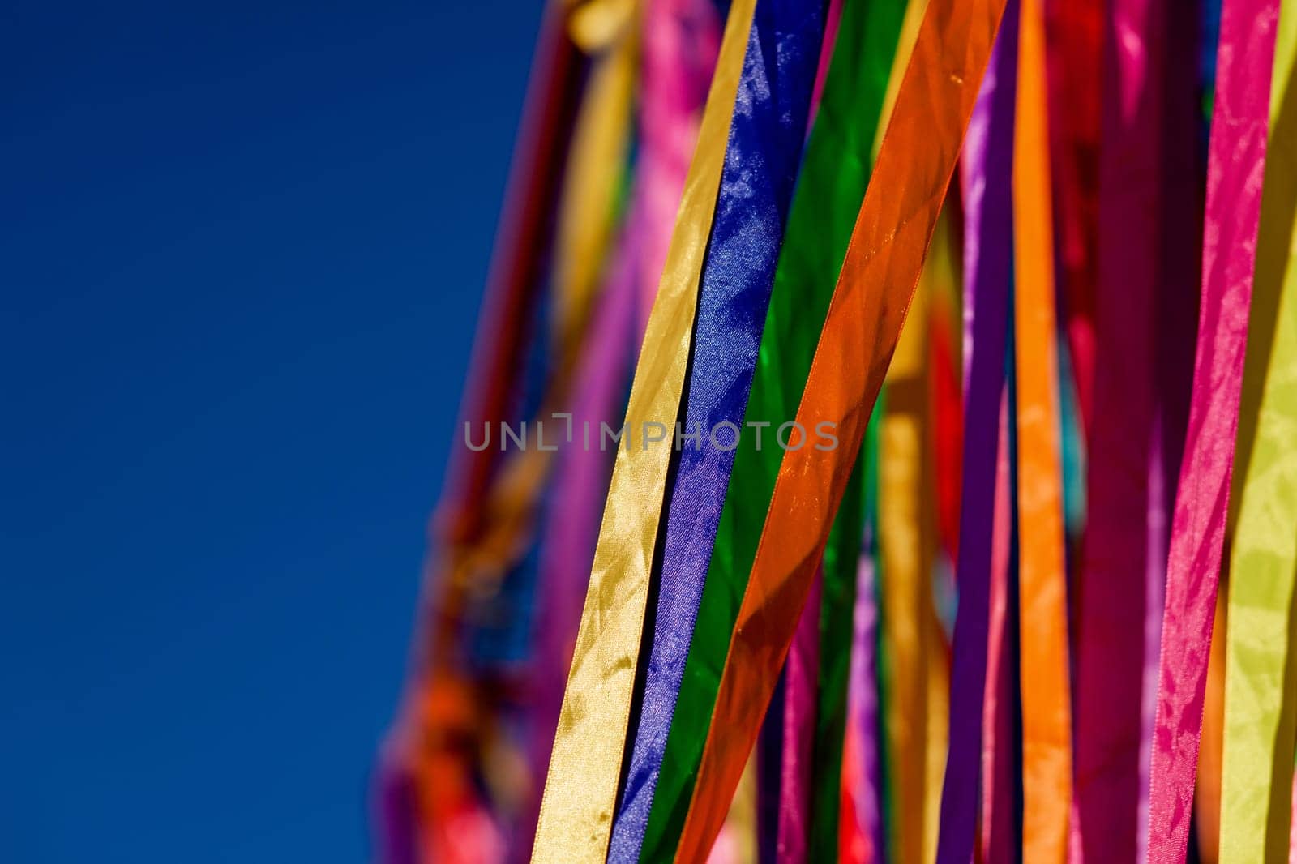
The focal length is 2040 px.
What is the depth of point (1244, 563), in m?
0.872
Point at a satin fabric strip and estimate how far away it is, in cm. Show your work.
Pixel: (860, 733)
Endpoints: (860, 861), (864, 554)
Size in the image = sqrt((864 - 860)^2 + (861 - 554)^2) = 307 px
Actual size ≈ 15.9 cm
Depth = focal length * actual size / size in the image = 2040 * 15.9 / 307 = 105.7 cm
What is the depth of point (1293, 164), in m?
0.908
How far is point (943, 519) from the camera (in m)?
1.066
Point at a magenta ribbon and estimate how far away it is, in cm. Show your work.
Pixel: (798, 732)
Endpoints: (790, 861), (816, 574)
Size in the image = sqrt((816 - 790)^2 + (861 - 574)^2) = 288 px
Actual size ≈ 14.1 cm
Depth = focal length * actual size / size in the image = 2040 * 14.1 / 288 = 99.9 cm
